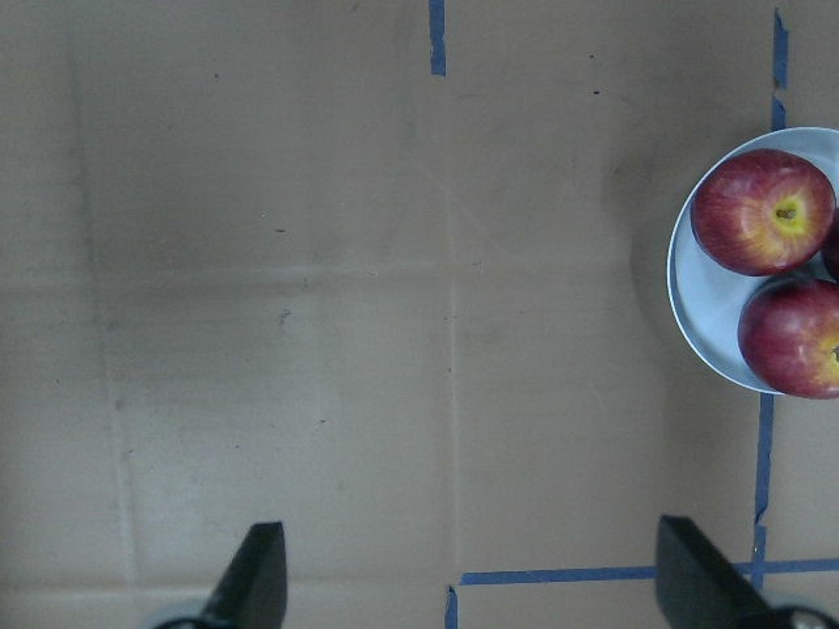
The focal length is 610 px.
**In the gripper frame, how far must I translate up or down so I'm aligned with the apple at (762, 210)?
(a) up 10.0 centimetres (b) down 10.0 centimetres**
a

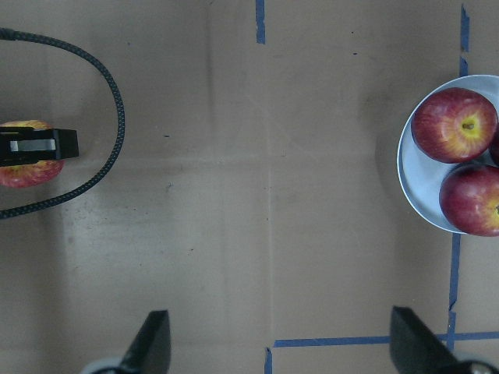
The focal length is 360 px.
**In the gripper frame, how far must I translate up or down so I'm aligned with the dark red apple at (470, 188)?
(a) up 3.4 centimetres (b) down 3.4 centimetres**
a

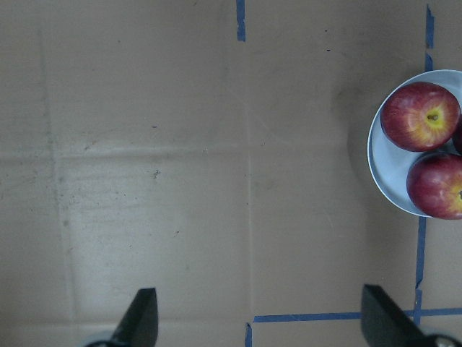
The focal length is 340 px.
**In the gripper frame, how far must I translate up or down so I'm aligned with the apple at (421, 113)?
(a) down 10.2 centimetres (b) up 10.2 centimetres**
b

